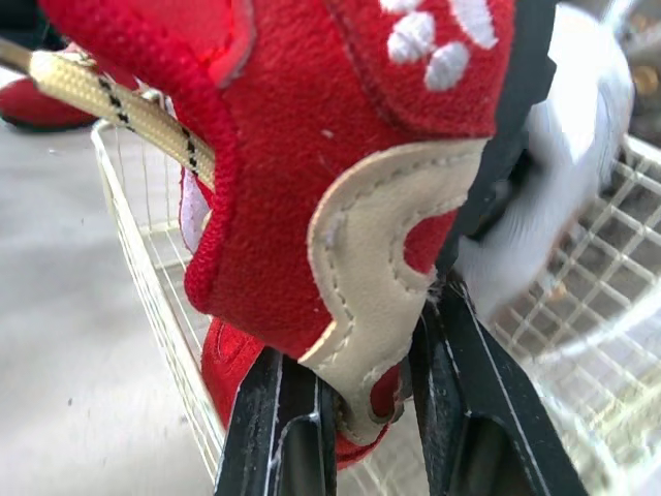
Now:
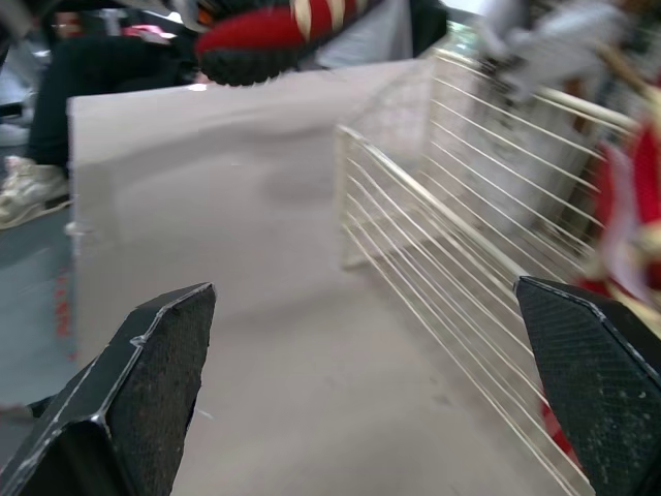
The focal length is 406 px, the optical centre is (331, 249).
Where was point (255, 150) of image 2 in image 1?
[73, 141]
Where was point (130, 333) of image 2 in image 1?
on the gripper
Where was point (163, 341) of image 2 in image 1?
on the gripper
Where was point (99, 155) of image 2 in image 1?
out of view
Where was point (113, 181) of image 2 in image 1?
out of view
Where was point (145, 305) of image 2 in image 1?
on the gripper
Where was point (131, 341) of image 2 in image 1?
on the gripper
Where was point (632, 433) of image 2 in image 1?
on the gripper
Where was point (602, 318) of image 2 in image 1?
on the gripper
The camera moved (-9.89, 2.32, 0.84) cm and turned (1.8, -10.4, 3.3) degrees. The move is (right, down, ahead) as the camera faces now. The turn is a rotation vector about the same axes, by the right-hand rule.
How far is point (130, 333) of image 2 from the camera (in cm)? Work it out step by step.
Match in image 1: it moves with the camera, so can't triangulate
Estimated depth ~ 7.0 cm
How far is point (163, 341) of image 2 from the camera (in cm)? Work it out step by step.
Match in image 1: it moves with the camera, so can't triangulate
Estimated depth ~ 7.3 cm
